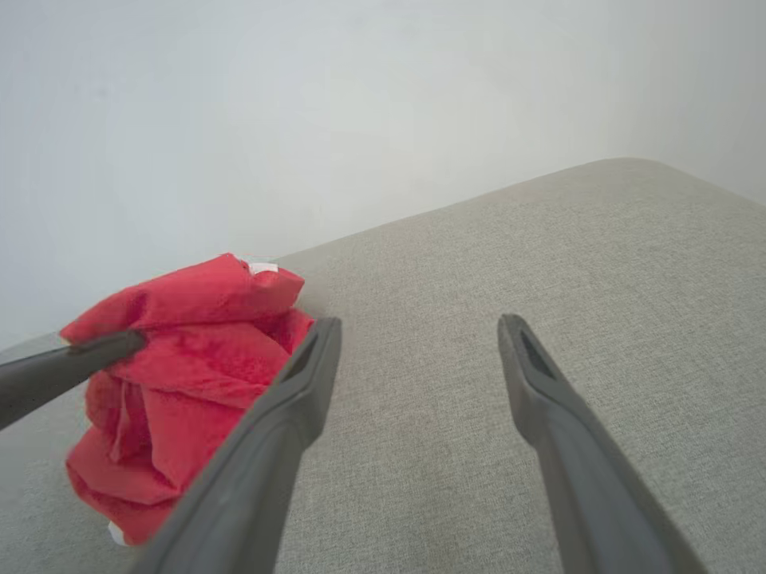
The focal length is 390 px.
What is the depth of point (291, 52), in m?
0.53
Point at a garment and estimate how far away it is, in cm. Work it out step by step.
Pixel: (221, 325)
Opposite edges: (71, 479), (240, 260)
Span in the image = sqrt((240 - 71)^2 + (479 - 260)^2) = 277 px
Physical span ≈ 16.5 cm
Distance = focal length * physical span / span in the image = 390 * 16.5 / 277 = 23.2 cm
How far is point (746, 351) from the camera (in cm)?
22.8
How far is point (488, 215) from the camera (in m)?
0.44
